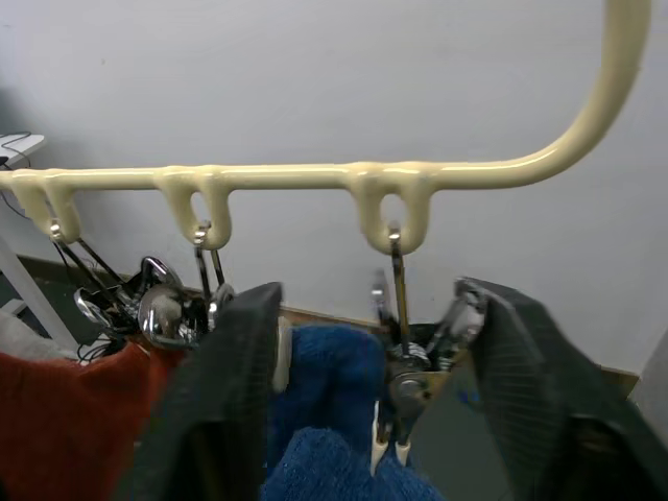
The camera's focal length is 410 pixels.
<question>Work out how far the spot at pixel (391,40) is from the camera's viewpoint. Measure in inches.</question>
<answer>27.4 inches.</answer>
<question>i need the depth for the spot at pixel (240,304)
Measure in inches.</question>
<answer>3.4 inches.</answer>
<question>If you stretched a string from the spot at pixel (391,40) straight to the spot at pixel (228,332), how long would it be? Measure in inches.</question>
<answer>28.8 inches.</answer>
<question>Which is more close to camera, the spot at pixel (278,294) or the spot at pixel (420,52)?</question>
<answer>The spot at pixel (278,294).</answer>
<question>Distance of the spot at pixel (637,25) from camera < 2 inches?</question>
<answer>Nope.</answer>
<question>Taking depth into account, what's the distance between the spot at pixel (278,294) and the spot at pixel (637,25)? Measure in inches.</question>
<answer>3.8 inches.</answer>
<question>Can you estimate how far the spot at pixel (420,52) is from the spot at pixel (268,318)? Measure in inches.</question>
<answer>28.3 inches.</answer>
